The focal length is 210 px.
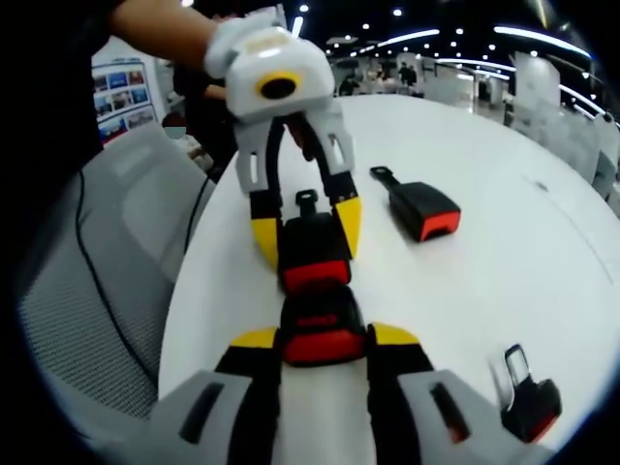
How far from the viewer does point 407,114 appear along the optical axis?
59.7 centimetres

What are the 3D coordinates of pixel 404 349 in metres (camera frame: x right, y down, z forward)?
(0.039, 0.049, 0.076)

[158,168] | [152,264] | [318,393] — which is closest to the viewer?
[318,393]

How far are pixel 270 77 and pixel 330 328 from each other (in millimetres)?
147

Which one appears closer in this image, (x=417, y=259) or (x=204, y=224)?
(x=417, y=259)

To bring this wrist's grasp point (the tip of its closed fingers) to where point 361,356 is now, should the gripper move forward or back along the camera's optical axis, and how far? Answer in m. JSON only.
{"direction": "back", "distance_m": 0.023}

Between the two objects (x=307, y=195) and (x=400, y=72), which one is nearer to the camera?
(x=307, y=195)

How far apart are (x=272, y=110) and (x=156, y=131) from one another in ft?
0.984

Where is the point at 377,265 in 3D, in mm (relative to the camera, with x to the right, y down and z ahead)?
(49, 23, 161)

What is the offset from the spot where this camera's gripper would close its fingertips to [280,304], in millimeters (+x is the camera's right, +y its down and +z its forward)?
(-32, -11, 24)

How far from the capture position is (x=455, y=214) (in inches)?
5.96

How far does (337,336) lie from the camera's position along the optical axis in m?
0.100

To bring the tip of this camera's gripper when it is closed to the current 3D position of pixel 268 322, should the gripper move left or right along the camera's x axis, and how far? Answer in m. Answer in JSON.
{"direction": "left", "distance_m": 0.039}

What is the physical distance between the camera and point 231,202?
28.2 centimetres

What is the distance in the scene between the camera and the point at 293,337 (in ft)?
0.335

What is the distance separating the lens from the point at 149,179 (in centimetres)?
21.6

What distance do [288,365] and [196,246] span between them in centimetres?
18.2

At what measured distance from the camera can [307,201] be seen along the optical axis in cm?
23.7

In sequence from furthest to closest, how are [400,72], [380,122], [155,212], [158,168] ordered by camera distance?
[400,72]
[380,122]
[158,168]
[155,212]

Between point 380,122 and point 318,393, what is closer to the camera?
point 318,393

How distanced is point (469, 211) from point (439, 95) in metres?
1.699

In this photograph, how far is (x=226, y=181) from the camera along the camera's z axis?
1.147 ft

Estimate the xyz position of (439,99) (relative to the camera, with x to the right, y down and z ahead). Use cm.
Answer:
(99.2, -112.9, 115.8)

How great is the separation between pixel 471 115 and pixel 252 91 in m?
1.117

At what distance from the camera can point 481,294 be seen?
0.118m

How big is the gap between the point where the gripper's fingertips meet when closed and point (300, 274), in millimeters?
41

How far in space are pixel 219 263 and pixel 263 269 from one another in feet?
0.177
